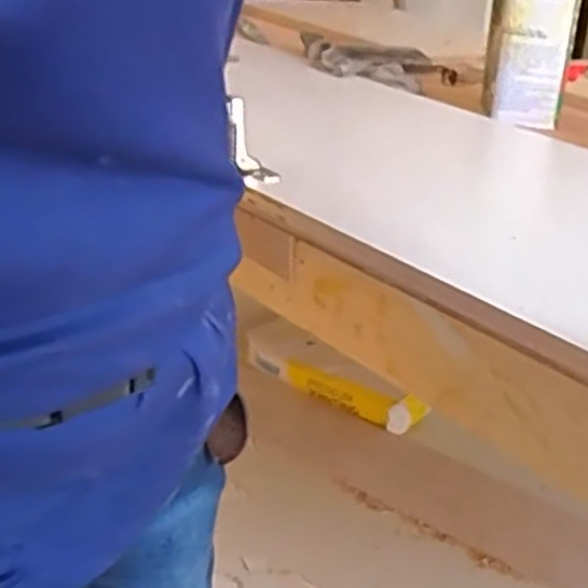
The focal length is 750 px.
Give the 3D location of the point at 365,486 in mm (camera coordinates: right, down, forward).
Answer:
(146, 403, 1540)

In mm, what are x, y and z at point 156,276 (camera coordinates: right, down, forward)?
(-52, -4, 328)

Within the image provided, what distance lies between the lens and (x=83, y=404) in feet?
1.185

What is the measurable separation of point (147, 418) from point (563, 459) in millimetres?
481

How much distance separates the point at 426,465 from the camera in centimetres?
160.9

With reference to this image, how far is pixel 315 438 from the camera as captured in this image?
1689 mm

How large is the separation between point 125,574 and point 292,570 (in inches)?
31.61

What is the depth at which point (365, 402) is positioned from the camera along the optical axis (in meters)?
1.755

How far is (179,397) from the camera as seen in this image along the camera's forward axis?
1.376 ft

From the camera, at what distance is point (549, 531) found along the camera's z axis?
1.383m

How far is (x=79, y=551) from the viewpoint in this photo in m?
0.453

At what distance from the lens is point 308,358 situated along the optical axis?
1.858 metres

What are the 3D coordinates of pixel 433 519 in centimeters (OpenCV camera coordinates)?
(27.4, 45.1, 143.6)

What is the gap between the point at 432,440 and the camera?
5.510 feet
